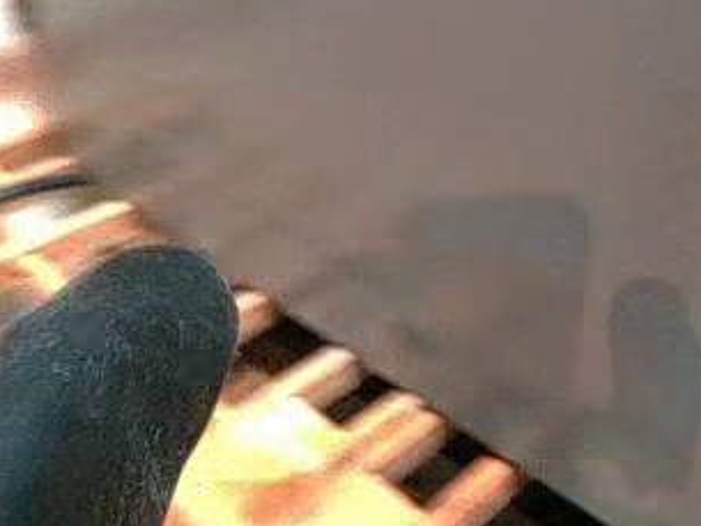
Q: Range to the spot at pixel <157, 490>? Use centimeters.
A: 8.6
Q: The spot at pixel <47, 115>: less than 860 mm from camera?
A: Yes.
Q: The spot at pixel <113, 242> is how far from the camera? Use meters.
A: 0.399
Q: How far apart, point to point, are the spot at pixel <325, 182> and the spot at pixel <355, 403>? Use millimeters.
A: 81
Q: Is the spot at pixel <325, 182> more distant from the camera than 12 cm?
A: Yes.
